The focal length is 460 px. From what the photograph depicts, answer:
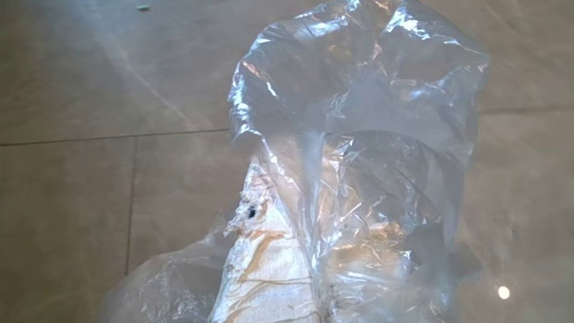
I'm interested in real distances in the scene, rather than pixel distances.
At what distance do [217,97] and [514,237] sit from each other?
547 mm

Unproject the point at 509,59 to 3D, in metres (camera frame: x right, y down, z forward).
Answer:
(0.408, -0.187, 0.873)

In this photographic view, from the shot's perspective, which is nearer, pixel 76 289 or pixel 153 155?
pixel 76 289

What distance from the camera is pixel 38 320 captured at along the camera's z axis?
67.1cm

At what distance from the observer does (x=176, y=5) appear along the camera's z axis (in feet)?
3.082

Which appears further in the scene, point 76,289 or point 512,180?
point 512,180

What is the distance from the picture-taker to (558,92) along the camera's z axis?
2.767 ft

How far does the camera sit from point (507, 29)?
2.962 ft

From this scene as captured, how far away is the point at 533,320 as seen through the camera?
2.210ft

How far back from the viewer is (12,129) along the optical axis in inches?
32.19

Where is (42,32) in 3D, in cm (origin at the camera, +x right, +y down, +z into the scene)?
(-50.1, -26.3, 91.6)

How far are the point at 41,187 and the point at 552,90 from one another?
0.919 metres

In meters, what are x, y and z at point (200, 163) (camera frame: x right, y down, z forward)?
(-0.150, 0.005, 0.783)

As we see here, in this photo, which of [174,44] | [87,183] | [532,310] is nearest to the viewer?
[532,310]

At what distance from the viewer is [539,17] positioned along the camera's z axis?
916 millimetres

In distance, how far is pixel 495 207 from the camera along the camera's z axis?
74.9cm

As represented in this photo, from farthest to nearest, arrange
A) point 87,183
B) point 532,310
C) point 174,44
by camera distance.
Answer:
point 174,44, point 87,183, point 532,310

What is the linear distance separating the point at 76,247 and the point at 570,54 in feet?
3.092

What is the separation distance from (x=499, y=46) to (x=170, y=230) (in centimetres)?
68.6

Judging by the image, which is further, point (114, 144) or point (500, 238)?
point (114, 144)

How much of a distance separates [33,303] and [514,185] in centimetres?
79.6

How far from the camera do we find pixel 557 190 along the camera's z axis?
2.503 ft

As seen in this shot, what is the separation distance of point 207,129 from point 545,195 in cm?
57.3
